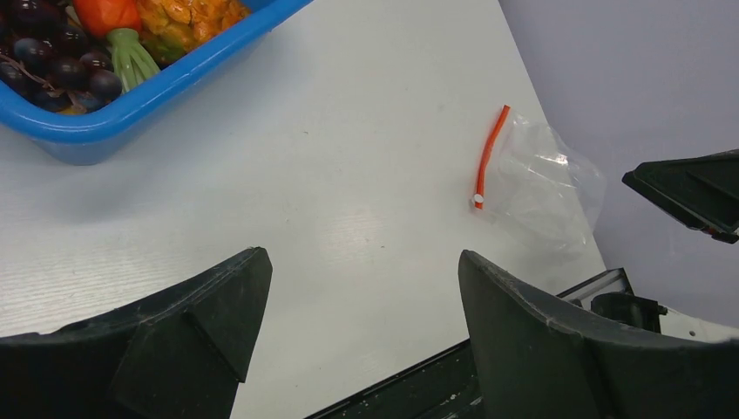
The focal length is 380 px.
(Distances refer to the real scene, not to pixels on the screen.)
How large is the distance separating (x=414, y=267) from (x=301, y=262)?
15.4 centimetres

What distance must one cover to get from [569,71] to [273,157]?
70.8 cm

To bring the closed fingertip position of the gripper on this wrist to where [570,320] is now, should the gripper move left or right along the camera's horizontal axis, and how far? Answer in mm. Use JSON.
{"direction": "right", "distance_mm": 46}

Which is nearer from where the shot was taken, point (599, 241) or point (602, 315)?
point (602, 315)

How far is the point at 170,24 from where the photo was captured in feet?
1.031

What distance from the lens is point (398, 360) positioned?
0.434 meters

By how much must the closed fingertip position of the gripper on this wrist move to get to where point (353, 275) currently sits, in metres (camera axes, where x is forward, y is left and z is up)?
(0.287, 0.020, -0.054)

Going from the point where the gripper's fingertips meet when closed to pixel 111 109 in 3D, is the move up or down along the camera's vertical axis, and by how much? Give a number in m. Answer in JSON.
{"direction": "up", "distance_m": 0.081}

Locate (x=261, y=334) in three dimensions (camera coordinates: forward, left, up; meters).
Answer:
(0.361, 0.109, -0.115)

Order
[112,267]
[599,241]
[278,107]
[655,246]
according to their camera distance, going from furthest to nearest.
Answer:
[599,241], [655,246], [278,107], [112,267]

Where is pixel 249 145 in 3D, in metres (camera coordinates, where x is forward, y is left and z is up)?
(0.415, 0.138, 0.075)

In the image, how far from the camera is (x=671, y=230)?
0.709 metres

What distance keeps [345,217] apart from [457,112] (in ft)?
1.028

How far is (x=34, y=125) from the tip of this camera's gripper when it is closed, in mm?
206

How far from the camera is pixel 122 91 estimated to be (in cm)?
27.6

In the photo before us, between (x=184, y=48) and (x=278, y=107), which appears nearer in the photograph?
(x=184, y=48)

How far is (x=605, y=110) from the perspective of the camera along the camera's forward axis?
0.773 meters

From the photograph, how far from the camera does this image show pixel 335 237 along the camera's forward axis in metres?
0.439

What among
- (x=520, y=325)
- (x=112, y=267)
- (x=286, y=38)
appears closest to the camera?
(x=520, y=325)

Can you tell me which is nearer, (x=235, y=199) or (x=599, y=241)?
(x=235, y=199)

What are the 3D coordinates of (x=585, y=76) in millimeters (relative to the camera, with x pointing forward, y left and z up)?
(792, -445, 291)

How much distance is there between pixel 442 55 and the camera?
0.671 meters

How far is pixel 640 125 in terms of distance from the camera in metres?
0.731

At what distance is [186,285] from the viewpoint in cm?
10.2

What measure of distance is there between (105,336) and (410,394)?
418mm

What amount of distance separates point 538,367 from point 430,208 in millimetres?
464

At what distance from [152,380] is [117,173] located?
331 millimetres
